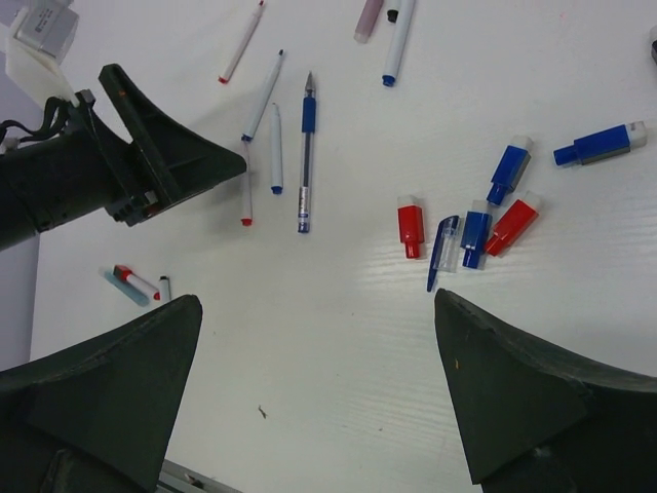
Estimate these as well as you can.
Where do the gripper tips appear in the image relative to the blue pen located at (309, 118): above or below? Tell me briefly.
In the image, the gripper tips are below the blue pen located at (309, 118).

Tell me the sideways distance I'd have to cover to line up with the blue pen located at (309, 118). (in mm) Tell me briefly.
11 millimetres left, approximately.

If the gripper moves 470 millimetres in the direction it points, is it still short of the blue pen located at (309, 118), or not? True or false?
false

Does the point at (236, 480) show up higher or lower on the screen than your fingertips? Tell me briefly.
The point at (236, 480) is lower in the photo.

